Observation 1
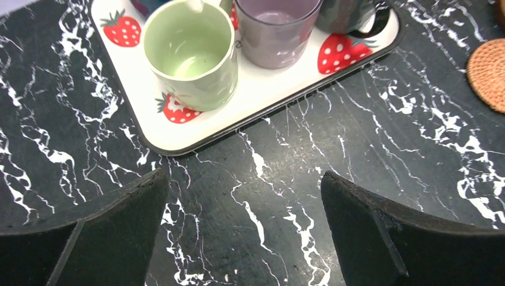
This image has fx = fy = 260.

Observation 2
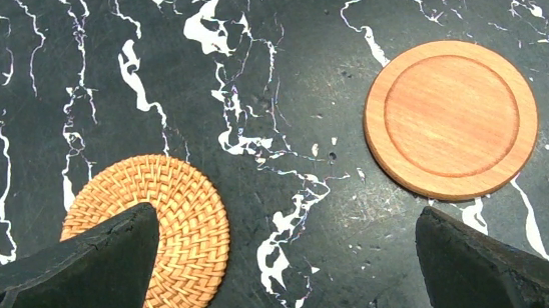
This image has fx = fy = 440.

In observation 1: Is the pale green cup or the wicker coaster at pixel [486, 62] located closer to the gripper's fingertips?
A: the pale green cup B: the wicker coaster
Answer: A
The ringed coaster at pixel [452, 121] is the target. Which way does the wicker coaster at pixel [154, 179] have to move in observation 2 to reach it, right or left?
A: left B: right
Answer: B
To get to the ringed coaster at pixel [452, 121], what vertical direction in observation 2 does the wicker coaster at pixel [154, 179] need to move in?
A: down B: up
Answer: B
